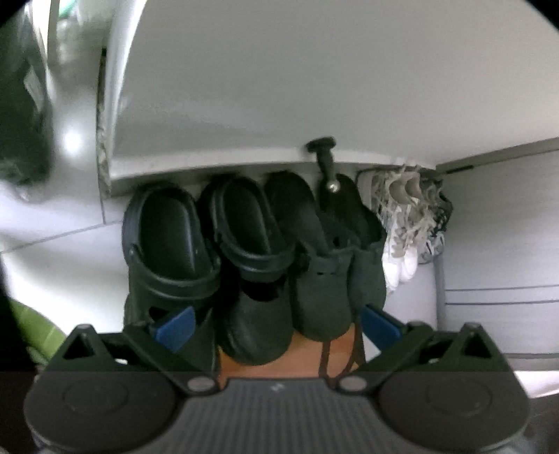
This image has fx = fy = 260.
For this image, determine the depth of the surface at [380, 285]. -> 45.9 cm
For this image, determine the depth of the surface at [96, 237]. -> 26.0 cm
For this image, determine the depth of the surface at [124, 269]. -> 27.8 cm
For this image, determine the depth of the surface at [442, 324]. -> 81.8 cm
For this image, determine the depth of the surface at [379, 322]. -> 10.8 cm
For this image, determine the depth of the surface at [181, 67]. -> 9.6 cm
